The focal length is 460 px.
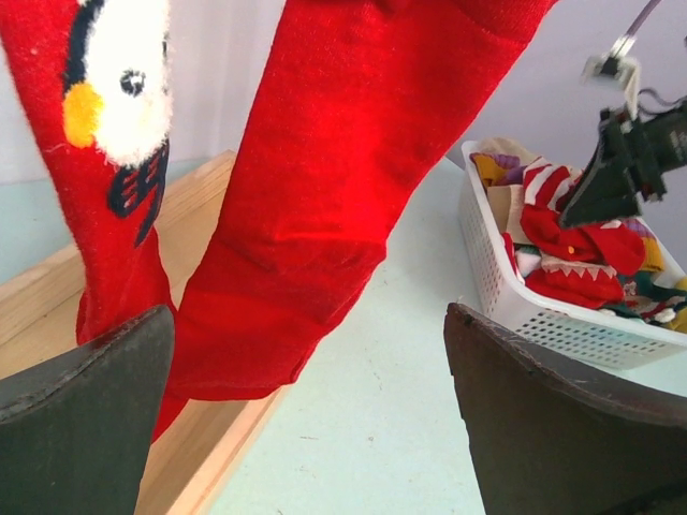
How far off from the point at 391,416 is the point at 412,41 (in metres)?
0.378

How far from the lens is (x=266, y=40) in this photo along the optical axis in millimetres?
603

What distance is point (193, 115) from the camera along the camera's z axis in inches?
23.86

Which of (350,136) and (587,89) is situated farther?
(587,89)

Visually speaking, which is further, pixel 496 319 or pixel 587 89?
pixel 587 89

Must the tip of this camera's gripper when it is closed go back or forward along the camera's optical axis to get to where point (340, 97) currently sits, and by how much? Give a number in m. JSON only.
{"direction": "back", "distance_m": 0.020}

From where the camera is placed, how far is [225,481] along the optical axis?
33.1 centimetres

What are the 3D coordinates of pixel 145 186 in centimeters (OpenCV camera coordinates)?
(-4.7, -1.7, 10.6)

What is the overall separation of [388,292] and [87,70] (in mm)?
506

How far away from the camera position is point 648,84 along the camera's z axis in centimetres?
69.8

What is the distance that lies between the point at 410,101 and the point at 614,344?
497 mm

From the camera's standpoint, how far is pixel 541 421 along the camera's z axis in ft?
0.291

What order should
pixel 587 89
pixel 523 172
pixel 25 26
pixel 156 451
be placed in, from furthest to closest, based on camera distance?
pixel 587 89, pixel 523 172, pixel 156 451, pixel 25 26

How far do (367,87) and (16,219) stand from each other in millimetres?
495

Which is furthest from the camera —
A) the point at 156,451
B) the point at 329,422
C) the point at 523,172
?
the point at 523,172

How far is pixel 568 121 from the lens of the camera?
78.7 centimetres

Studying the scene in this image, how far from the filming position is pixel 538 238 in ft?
1.815

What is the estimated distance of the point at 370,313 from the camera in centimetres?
52.9

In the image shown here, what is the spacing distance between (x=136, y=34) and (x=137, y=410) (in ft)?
0.288

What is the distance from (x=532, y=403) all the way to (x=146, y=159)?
0.314ft

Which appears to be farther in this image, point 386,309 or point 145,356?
point 386,309

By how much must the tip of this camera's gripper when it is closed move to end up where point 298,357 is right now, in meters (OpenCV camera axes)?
(-0.012, 0.033, 0.087)

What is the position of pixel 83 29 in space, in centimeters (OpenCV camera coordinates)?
(-4.0, -3.5, 6.8)

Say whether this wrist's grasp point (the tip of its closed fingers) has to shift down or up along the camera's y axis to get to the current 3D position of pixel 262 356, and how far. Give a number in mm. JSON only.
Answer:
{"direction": "down", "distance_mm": 29}

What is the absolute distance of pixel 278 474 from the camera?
1.198ft

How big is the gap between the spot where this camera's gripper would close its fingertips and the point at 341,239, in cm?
3.0

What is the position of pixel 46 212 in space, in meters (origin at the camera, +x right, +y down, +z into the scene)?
(-0.332, -0.050, 0.492)
